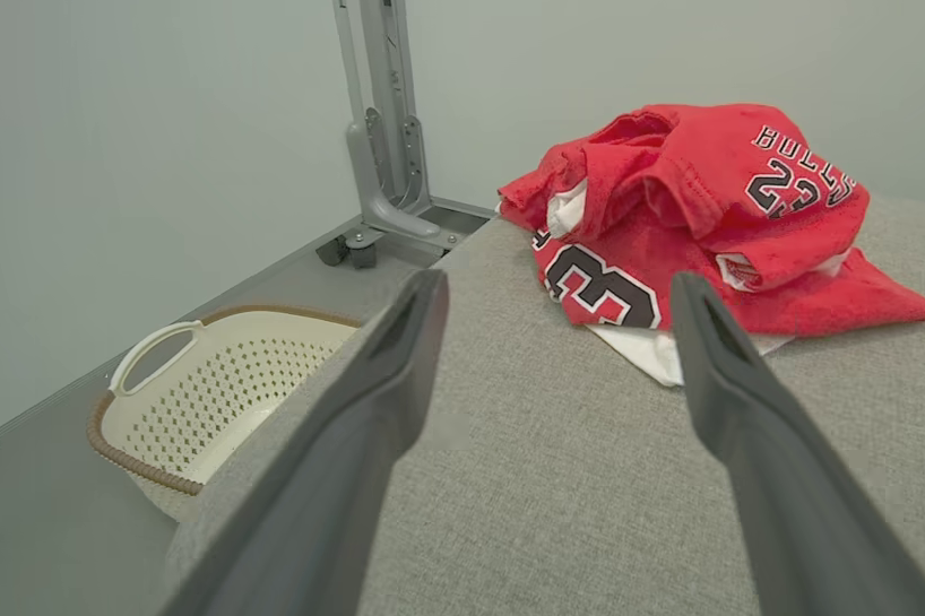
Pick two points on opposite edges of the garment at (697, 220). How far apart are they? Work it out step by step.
Actual size: about 20.5 cm
Edges: (509, 220), (862, 220)
Size in the image = 862 - 509 = 353 px
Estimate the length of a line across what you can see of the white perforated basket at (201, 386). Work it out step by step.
Actual size: about 23.9 cm
Edges: (126, 471), (271, 307)
Size in the image = sqrt((271 - 126)^2 + (471 - 307)^2) = 219 px
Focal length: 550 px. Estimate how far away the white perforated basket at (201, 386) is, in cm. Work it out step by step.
Depth = focal length * actual size / size in the image = 550 * 23.9 / 219 = 60.0 cm
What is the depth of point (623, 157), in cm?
27.8
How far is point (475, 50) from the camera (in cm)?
91.6
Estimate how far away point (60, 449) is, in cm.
61.4
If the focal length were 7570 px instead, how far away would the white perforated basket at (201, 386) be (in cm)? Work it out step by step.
Depth = focal length * actual size / size in the image = 7570 * 23.9 / 219 = 826.1 cm
